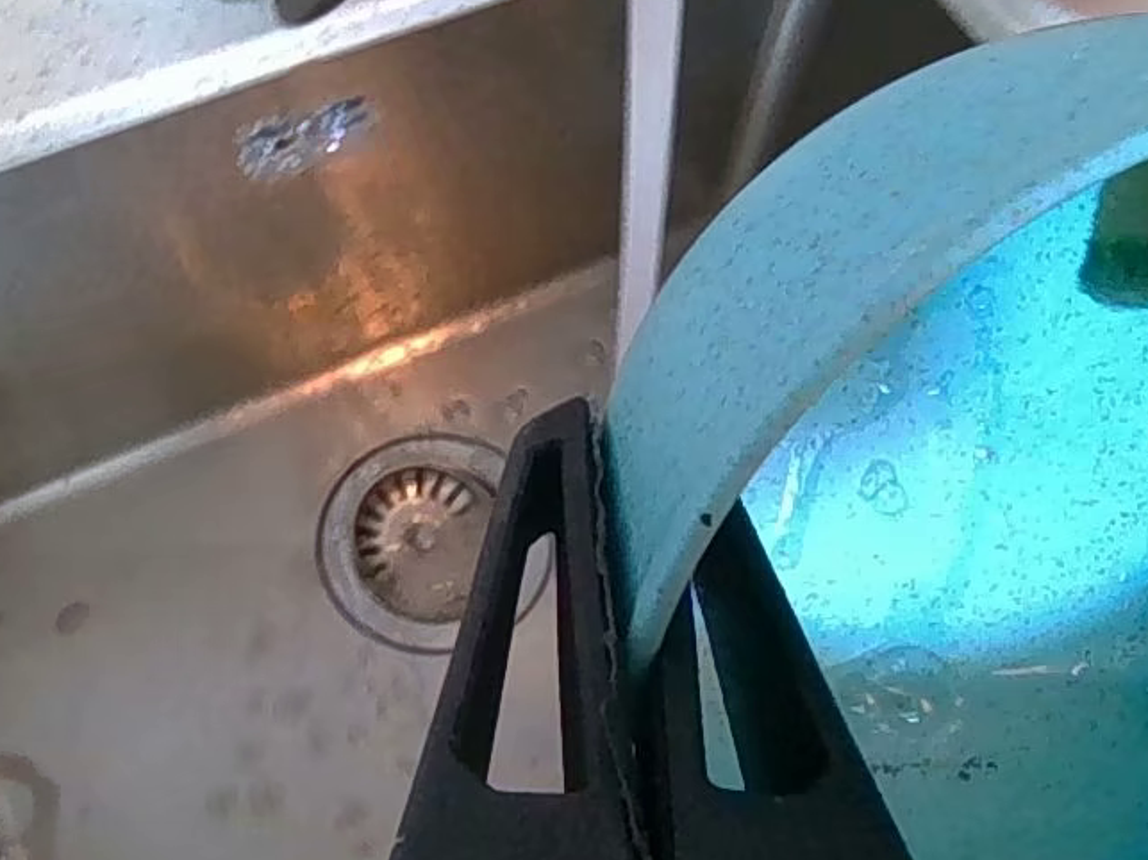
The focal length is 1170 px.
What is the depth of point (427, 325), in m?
0.602
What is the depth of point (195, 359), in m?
0.532
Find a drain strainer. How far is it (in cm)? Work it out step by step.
Position in the image: (413, 495)
Edge pixels: (373, 635), (428, 435)
Span in the image = sqrt((428 - 373)**2 + (635 - 435)**2) = 207 px
Real span ~ 10.7 cm
Depth = focal length * real span / span in the image = 1170 * 10.7 / 207 = 60.5 cm
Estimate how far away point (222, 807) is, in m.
0.533
